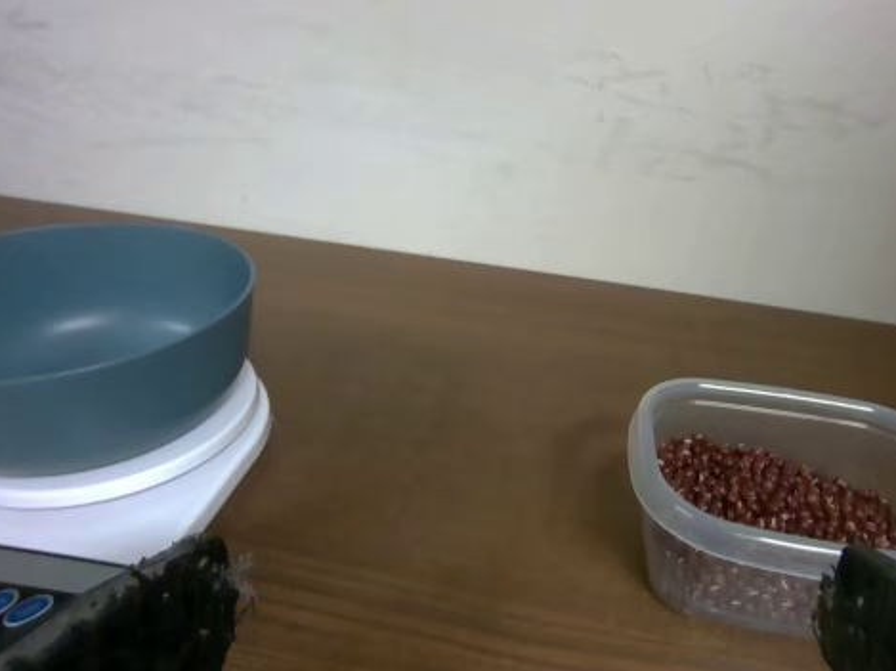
The gripper must shift which way to line up with the scale at pixel x=35, y=536, left or right?
a) left
b) right
Answer:
a) left
For this image, determine the depth of the scale at pixel x=35, y=536.
a) 5.0 cm
b) 26.5 cm
c) 15.2 cm
d) 8.7 cm
Answer:
b) 26.5 cm
